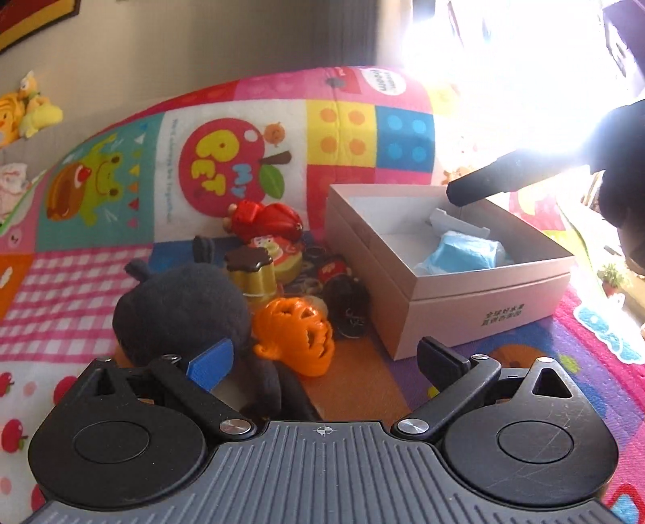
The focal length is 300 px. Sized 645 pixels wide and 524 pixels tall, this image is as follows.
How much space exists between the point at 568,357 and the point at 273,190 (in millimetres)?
379

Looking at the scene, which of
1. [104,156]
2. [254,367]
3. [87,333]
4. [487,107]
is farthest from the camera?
[487,107]

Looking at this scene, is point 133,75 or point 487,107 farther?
point 133,75

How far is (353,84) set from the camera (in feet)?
1.277

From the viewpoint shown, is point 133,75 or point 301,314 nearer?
point 301,314

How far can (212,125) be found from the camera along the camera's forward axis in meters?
0.341

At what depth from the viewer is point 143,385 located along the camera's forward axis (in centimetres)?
7.6

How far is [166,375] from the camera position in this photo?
7.8cm

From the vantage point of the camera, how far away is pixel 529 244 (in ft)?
0.880

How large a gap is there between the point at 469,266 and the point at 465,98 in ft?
1.207

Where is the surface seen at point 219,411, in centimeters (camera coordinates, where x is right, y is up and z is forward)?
(-2.6, -3.7, 6.7)

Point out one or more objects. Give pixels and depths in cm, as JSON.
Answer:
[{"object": "black plush", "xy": [177, 310], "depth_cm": 14.9}, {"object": "white box", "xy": [484, 290], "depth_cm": 18.9}, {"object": "dark keychain", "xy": [349, 306], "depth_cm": 22.7}, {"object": "blue tissue pack", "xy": [464, 252], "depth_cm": 24.8}, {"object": "pudding toy", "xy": [252, 270], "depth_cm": 22.1}, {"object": "orange lattice pumpkin", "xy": [298, 335], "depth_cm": 17.3}]

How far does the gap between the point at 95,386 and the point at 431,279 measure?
0.562 ft

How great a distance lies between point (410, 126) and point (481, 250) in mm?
245

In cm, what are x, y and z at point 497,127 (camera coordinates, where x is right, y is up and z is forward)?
(31.7, 25.3, 43.8)

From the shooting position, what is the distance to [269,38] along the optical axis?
90.9 centimetres

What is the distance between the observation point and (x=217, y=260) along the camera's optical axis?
30.8 centimetres

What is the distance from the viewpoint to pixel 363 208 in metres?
0.349
